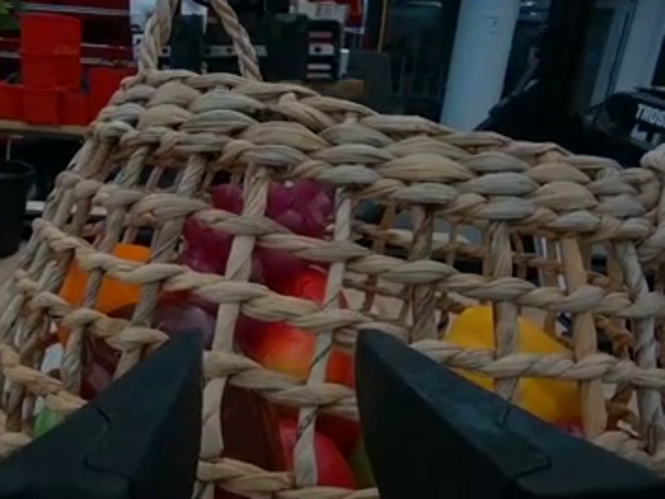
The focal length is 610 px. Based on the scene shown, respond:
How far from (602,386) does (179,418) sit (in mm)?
143

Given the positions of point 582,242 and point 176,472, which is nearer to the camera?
point 176,472

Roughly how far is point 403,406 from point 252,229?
0.107 meters

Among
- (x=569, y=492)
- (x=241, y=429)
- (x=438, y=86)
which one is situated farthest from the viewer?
(x=438, y=86)

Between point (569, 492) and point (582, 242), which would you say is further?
point (582, 242)

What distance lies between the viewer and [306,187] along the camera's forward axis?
0.626 ft

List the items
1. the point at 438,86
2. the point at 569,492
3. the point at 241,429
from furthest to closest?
the point at 438,86
the point at 241,429
the point at 569,492

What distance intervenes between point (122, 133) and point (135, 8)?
2436 millimetres

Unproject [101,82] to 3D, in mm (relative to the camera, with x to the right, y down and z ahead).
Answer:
(-839, -609, 2096)

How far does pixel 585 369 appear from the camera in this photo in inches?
7.11

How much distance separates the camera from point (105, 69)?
211.8cm

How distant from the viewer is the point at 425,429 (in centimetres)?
8.0

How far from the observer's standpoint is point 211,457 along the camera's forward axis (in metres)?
0.166

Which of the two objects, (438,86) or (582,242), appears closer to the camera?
(582,242)

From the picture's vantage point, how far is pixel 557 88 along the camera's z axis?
2.483 ft

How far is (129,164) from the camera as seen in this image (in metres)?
0.201

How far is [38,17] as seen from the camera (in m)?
2.013

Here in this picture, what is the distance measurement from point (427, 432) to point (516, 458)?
1.5cm

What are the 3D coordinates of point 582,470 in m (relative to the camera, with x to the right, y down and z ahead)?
(0.024, 0.022, 0.064)

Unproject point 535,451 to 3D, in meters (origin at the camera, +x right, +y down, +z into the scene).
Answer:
(0.021, 0.021, 0.068)

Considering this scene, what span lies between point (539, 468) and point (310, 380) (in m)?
0.112

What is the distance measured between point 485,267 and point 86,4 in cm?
346.5

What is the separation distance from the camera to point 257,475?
165mm
